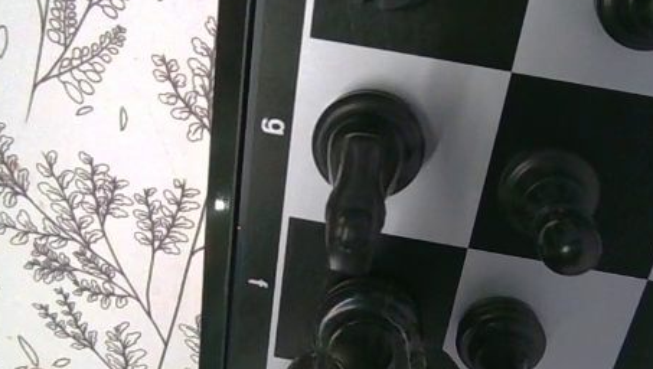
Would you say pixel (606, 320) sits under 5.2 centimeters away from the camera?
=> No
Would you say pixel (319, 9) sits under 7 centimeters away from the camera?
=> No
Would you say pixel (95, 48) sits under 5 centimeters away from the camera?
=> No
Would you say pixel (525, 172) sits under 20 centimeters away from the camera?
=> Yes
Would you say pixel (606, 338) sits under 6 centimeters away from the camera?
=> No
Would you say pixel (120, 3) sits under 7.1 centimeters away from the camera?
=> No
